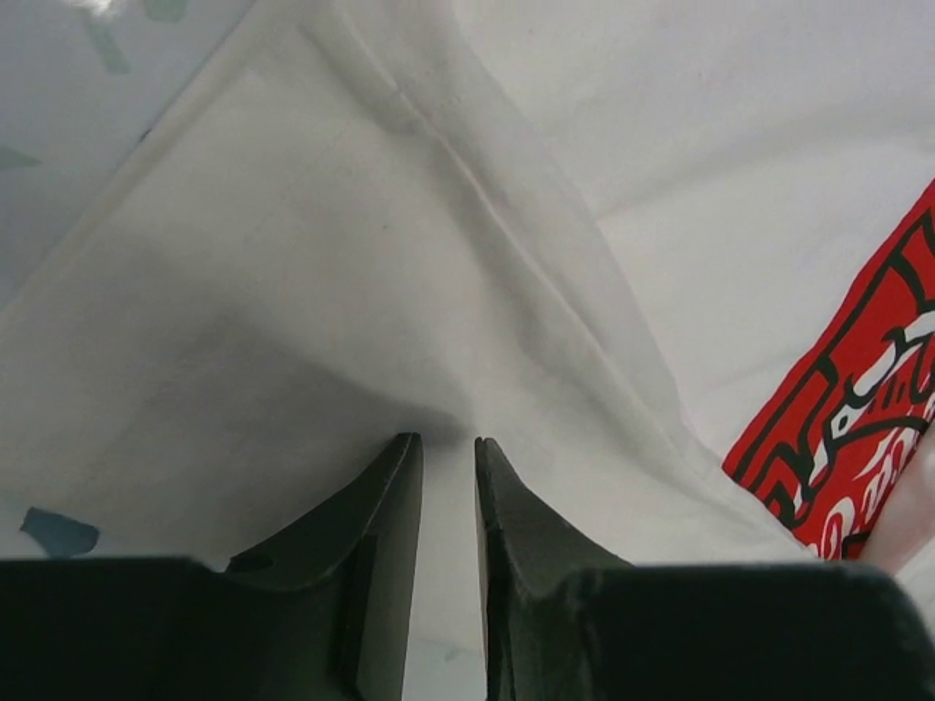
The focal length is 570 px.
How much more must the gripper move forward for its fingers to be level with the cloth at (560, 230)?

0.043 meters.

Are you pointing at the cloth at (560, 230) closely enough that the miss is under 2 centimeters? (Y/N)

N.

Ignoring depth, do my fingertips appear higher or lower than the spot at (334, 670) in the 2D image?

Higher.

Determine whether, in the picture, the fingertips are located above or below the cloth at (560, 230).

Below.

